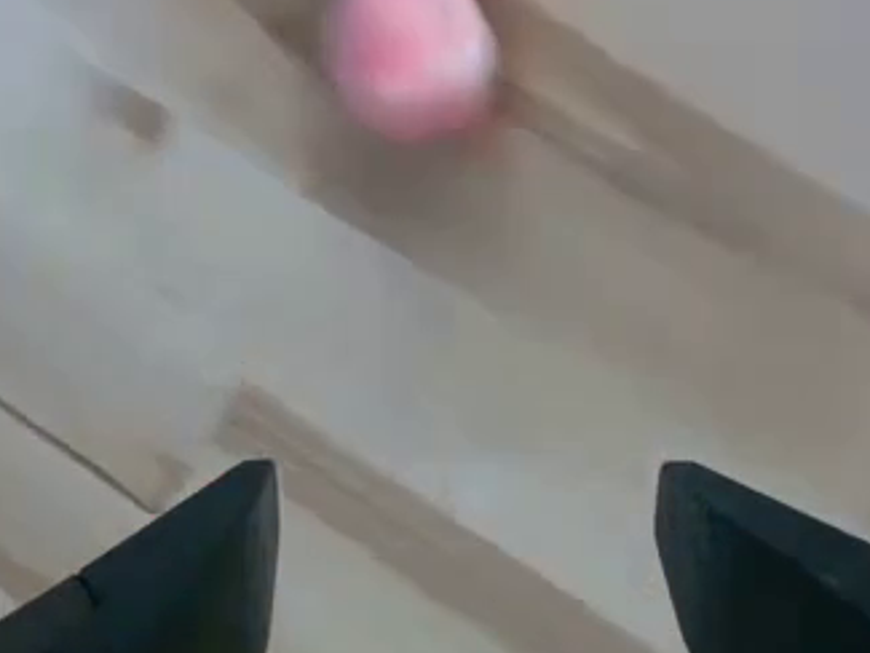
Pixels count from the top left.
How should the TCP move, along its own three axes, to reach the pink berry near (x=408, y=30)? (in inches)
left 0.4 inches, then up 2.1 inches, then forward 2.9 inches

